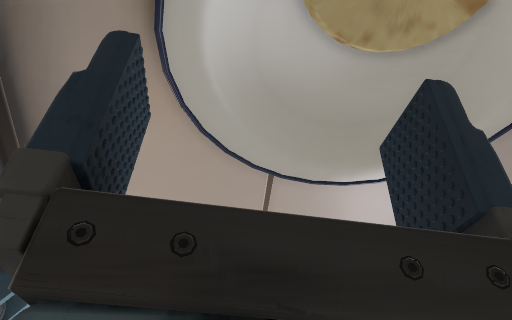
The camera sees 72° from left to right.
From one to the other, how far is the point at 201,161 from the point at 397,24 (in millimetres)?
174

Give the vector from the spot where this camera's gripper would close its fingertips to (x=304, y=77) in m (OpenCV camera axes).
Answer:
(0.022, -0.027, 0.082)

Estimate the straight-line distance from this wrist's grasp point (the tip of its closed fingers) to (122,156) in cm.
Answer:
5.8

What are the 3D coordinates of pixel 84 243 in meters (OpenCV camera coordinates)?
(-0.030, 0.014, 0.060)

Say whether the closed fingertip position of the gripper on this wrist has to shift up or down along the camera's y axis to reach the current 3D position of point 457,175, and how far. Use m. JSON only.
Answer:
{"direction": "down", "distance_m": 0.027}

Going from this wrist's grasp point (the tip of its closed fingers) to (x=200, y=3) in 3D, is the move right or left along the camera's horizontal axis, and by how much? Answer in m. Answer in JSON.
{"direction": "left", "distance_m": 0.034}

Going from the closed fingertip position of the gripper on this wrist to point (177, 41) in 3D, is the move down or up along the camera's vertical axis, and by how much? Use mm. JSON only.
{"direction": "up", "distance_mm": 39}

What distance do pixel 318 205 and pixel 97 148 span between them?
26.3cm

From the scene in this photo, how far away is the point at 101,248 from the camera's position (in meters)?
0.060

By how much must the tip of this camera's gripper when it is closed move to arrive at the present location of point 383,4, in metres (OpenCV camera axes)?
(0.052, -0.050, 0.033)

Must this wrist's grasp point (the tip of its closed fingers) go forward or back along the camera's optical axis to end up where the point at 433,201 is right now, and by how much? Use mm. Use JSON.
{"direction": "back", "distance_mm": 25}

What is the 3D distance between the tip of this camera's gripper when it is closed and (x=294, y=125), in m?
0.110

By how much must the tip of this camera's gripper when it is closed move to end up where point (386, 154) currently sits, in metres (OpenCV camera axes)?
(0.045, 0.021, 0.011)

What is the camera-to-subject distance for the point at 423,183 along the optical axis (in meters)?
0.112

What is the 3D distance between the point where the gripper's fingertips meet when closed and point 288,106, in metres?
0.102

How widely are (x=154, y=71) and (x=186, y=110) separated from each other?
1.30 inches

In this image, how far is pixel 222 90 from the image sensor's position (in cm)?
20.9

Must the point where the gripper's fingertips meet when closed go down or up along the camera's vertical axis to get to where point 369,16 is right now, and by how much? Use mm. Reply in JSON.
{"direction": "up", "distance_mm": 46}

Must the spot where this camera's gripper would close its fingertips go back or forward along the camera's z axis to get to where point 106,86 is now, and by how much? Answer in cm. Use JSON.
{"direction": "back", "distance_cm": 3.6}

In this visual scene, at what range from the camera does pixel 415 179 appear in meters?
0.116
